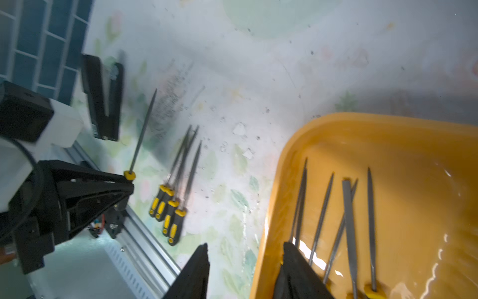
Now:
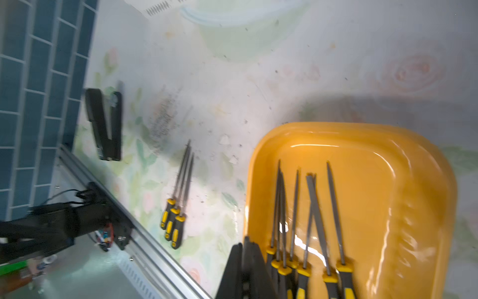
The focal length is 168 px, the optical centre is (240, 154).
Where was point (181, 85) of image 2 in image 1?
[193, 61]
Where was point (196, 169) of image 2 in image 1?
[202, 159]
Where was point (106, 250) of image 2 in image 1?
[96, 237]
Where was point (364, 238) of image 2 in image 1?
[403, 262]
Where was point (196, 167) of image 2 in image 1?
[202, 158]
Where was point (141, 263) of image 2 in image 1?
[133, 255]
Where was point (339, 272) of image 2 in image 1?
[367, 298]
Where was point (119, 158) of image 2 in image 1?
[116, 138]
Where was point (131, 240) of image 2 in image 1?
[123, 229]
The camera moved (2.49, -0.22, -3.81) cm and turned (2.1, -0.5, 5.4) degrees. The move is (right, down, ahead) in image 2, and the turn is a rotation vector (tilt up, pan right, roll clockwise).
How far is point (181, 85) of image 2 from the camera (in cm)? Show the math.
Same point in image 1: (193, 61)
Lens distortion: small, but non-square pixels can throw off triangulation
Depth by eye ≈ 31.8 cm
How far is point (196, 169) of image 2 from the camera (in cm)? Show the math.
Same point in image 1: (202, 159)
Lens distortion: small
With the camera's turn undone = (202, 159) rotated by (-2.1, 0.5, -5.4) degrees = (204, 169)
Disparity in x = 204 - 196 = 8 px, too small to triangulate
Depth by eye ≈ 30.7 cm
